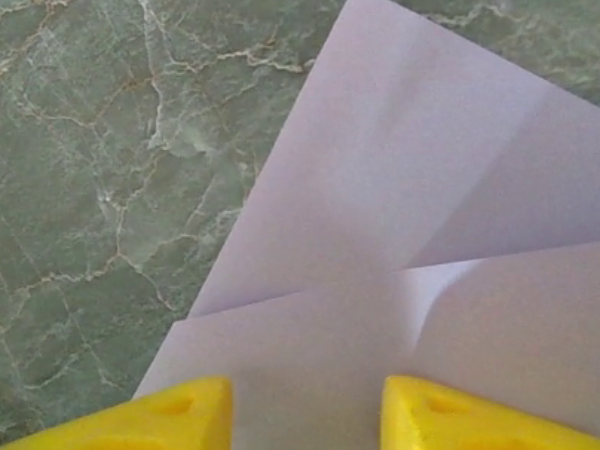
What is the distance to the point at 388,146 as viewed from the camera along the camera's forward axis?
9.0cm

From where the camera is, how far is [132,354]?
11.8cm

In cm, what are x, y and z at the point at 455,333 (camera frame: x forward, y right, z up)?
(8.7, 2.3, -1.6)

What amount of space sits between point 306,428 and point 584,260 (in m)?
0.052

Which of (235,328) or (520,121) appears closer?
(520,121)

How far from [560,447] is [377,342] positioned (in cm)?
3.0

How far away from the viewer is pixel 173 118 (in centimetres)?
10.8

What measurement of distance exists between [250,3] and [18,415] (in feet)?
0.339

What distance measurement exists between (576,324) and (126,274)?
3.20 inches

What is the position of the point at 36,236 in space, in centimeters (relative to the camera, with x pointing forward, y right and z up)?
(12.6, -5.7, -0.2)

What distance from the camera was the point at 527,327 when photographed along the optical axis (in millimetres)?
82

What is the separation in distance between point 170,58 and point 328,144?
37mm

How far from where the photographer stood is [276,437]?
101 mm

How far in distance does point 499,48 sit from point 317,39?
29 millimetres

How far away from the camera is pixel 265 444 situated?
0.336 feet

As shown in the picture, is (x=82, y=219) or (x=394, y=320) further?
(x=82, y=219)

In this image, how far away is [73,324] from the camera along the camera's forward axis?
0.124 meters

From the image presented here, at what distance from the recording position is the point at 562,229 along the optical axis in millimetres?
80

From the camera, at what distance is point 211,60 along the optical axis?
4.09 inches

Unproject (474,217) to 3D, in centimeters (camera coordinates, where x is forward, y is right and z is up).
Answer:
(8.5, 2.6, 0.1)

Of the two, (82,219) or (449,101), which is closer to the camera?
(449,101)
